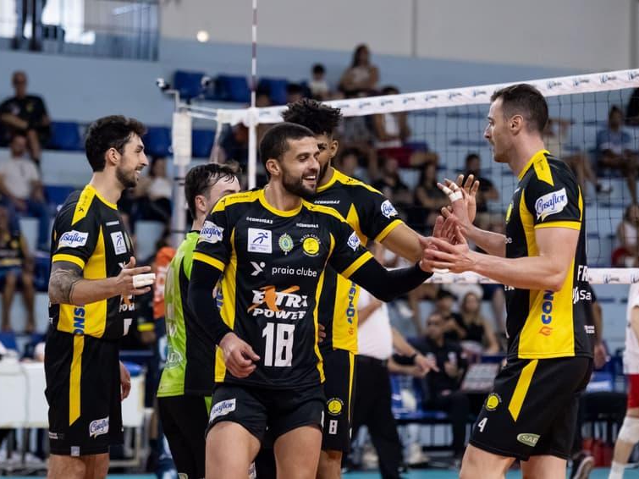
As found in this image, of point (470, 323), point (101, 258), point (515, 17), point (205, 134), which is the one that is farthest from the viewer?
point (515, 17)

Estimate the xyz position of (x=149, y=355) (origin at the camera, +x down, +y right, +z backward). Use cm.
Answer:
(130, -190, -1214)

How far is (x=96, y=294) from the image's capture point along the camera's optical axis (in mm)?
5544

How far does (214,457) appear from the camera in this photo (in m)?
4.95

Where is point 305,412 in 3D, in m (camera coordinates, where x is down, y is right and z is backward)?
(0.81, -0.07, -5.08)

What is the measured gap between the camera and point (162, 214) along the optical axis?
48.4ft

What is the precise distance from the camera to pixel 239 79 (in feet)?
56.8

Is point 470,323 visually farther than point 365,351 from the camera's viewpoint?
Yes

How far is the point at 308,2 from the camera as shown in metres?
18.8

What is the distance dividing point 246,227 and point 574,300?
1.59 meters

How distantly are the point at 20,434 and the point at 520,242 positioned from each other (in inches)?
314

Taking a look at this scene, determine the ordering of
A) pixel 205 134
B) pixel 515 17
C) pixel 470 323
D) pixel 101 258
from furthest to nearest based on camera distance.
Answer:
pixel 515 17, pixel 205 134, pixel 470 323, pixel 101 258

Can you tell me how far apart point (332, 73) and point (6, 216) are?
659 cm

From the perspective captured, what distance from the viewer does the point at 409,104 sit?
8.12 meters

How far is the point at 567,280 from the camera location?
5128 mm

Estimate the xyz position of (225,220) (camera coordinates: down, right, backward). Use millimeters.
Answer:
(-91, -447, -5180)

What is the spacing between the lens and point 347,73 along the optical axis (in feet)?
57.0

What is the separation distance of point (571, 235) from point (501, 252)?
762 mm

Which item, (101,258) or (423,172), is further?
(423,172)

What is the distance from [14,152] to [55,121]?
139cm

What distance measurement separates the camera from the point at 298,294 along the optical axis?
515cm

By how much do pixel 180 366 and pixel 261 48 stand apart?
12685 mm
